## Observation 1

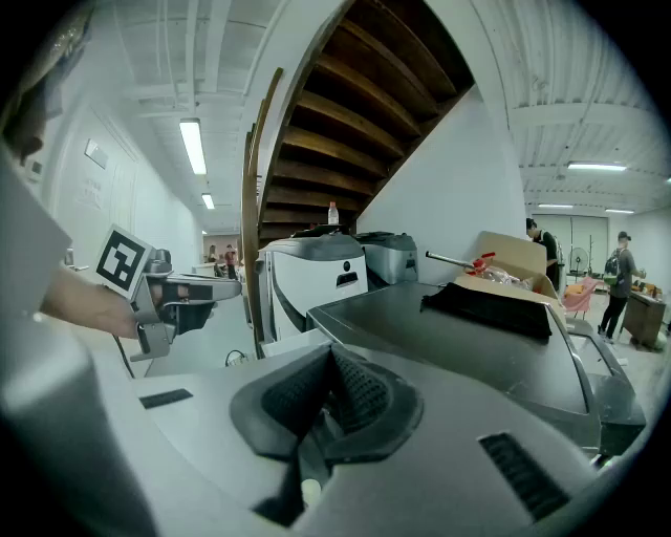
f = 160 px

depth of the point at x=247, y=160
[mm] approx. 1382 mm
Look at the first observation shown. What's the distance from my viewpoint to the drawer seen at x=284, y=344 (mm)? approx. 346 mm
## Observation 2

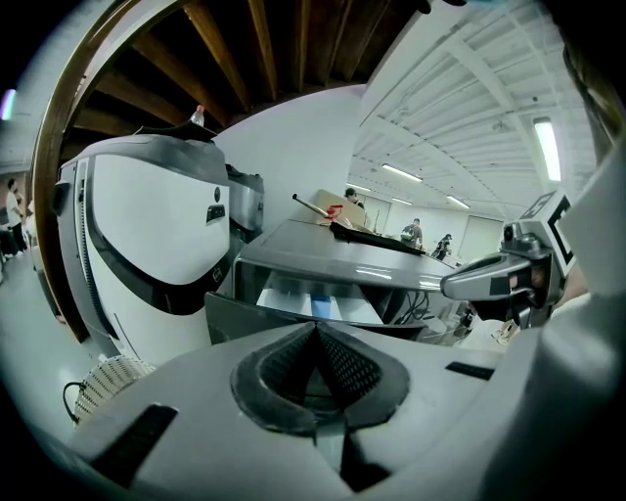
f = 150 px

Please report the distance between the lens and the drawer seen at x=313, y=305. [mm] approx. 195 mm
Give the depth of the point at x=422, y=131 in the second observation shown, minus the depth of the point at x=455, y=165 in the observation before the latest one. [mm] 543 mm
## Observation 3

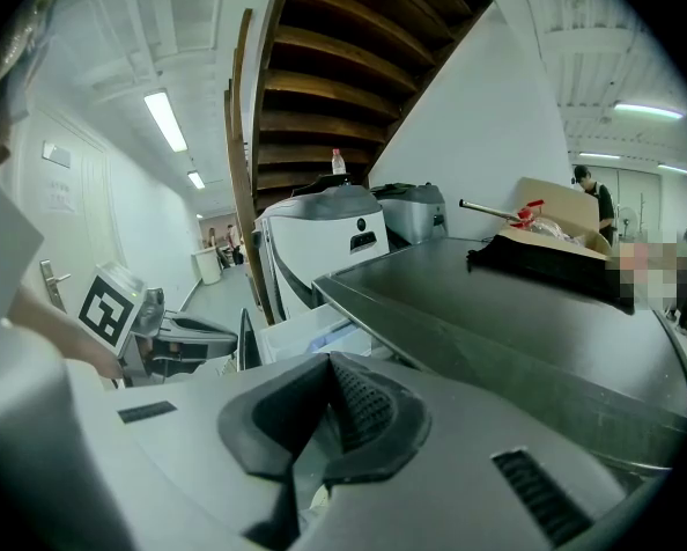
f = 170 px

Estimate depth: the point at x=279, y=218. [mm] approx. 645 mm
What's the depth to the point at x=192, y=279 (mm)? approx. 2965 mm
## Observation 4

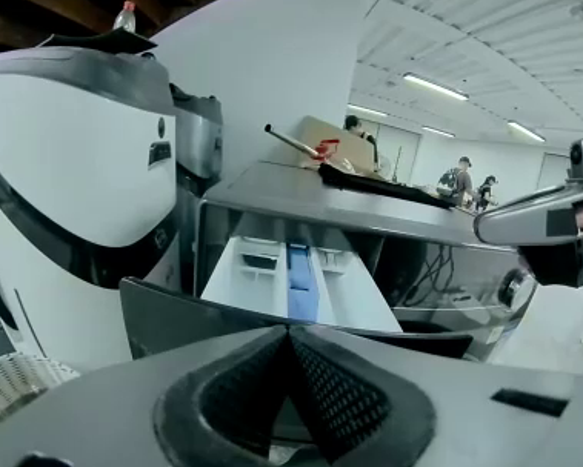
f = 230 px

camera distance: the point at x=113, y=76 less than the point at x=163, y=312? no
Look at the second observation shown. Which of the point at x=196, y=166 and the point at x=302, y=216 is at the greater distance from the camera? the point at x=302, y=216
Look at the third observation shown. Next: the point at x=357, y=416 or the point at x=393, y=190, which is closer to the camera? the point at x=357, y=416
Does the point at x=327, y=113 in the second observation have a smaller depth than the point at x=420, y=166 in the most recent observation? yes
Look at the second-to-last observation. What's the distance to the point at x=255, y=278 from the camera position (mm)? approx. 1501 mm
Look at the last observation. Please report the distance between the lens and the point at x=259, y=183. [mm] approx. 354 mm
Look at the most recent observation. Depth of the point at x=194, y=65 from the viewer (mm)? approx. 1235 mm
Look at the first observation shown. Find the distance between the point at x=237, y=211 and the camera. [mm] approx. 3893 mm
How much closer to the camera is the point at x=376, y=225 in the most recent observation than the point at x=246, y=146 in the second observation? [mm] 965 mm
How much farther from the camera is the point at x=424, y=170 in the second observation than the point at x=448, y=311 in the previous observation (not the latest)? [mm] 2556 mm
